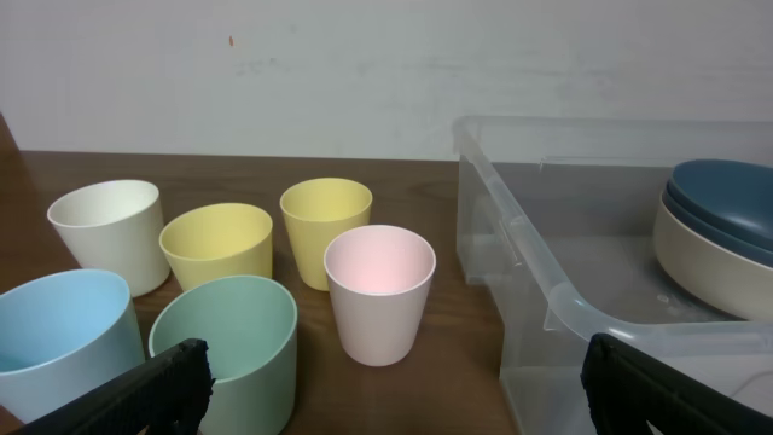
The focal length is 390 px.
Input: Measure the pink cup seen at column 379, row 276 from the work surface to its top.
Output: 8.3 centimetres.
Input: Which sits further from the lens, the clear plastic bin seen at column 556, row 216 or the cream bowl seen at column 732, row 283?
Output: The clear plastic bin.
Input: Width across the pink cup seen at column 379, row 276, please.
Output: 6.5 centimetres.
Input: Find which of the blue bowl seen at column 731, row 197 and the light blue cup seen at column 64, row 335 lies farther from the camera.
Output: The blue bowl.
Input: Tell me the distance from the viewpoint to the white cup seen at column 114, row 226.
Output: 29.4 centimetres.
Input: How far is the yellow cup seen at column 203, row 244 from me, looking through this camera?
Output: 31.5 centimetres.
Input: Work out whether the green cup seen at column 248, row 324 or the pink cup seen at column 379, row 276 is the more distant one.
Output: The pink cup.
